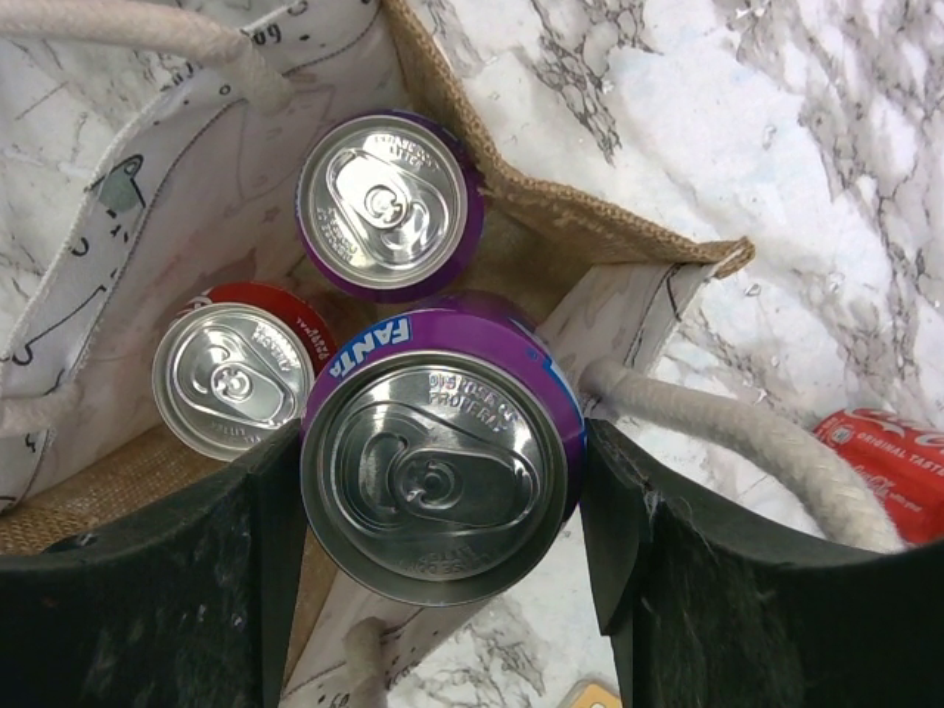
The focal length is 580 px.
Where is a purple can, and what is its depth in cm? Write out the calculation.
Location: (388, 199)
Edges: (390, 111), (390, 301)
Apparent span = 301 - 111 = 190 px
Actual span ≈ 6.0 cm
Distance = focal length · actual span / apparent span = 580 · 6.0 / 190 = 18.3 cm
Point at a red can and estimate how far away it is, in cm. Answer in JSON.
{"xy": [896, 453], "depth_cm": 26.2}
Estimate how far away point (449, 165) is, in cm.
18.2
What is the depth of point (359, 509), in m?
0.12
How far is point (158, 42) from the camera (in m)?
0.13
